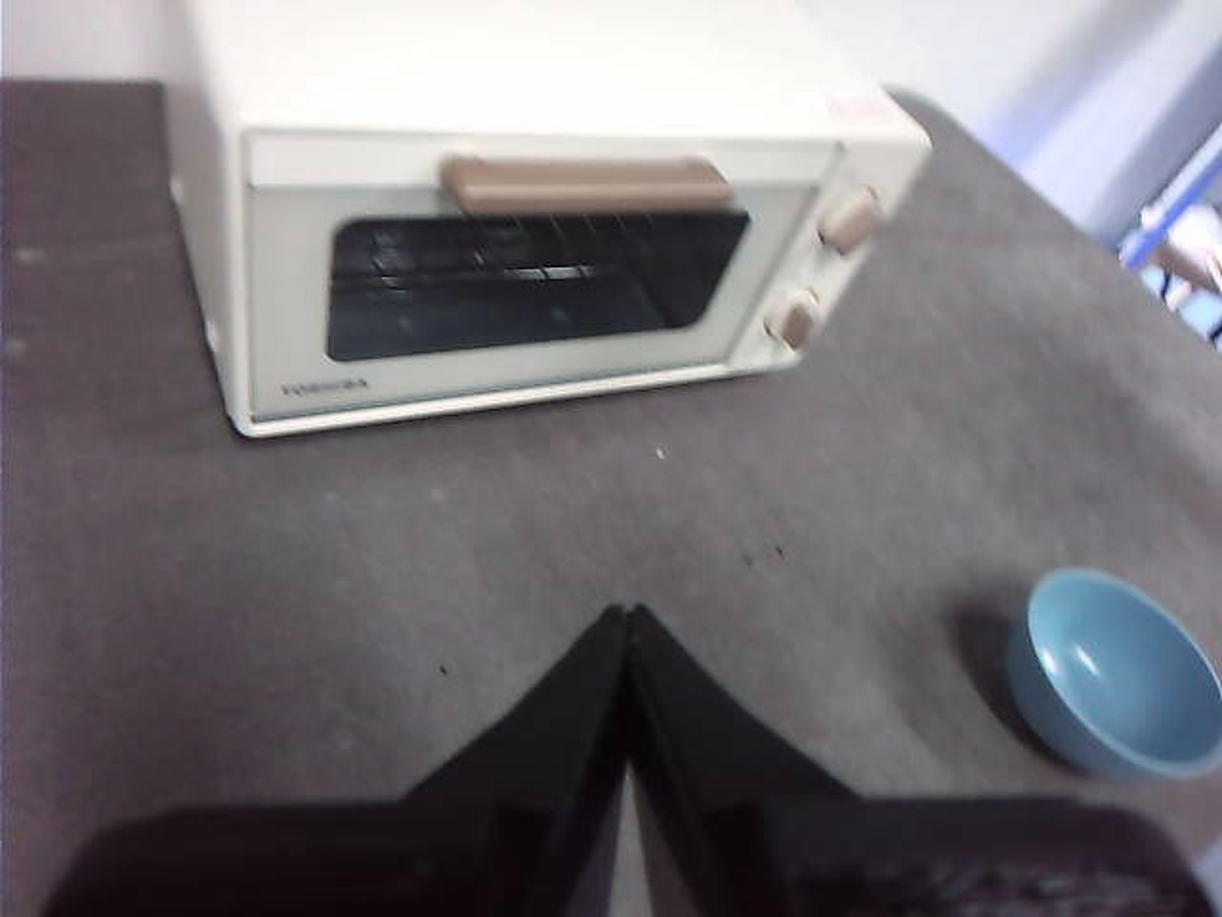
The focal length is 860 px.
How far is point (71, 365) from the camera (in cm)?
46.4
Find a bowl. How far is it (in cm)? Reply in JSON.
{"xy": [1112, 673], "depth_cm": 50.9}
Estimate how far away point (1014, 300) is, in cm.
80.1
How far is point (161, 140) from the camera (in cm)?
59.9
